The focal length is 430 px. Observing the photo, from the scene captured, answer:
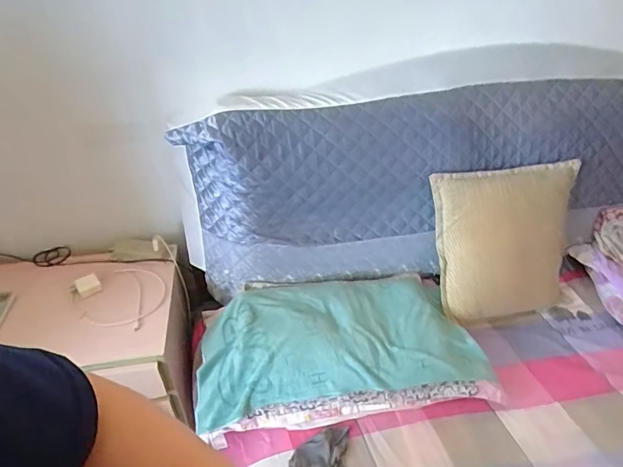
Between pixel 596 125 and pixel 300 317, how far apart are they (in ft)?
3.32

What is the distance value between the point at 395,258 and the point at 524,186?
1.302 ft

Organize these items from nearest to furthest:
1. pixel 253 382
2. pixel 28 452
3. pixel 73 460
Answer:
pixel 28 452 → pixel 73 460 → pixel 253 382

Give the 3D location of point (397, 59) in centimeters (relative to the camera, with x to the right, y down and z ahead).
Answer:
(24.0, -48.7, 121.8)

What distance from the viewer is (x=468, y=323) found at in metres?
1.19

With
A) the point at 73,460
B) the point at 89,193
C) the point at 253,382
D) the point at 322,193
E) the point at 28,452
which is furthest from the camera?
the point at 89,193

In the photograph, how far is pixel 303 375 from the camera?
95.0 centimetres

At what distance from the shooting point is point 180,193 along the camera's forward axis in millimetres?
1177

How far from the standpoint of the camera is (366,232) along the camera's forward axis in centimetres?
118.4

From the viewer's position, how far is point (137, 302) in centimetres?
105.8

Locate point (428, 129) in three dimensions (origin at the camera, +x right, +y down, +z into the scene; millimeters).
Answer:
(306, -274, 1143)

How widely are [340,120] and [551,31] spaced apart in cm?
75.1

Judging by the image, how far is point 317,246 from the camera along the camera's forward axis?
114.3 centimetres

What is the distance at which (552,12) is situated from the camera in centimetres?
123.5

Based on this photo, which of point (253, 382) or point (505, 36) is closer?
point (253, 382)

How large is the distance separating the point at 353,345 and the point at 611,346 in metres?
0.72

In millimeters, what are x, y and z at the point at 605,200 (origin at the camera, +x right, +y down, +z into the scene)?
(880, -98, 1300)

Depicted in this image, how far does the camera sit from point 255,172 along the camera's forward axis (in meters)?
1.00

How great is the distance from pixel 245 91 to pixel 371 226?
47.4 cm

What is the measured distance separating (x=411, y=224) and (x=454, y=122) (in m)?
0.29

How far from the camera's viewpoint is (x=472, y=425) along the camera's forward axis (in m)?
0.97

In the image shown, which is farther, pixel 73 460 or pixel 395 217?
pixel 395 217

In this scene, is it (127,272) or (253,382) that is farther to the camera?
(127,272)
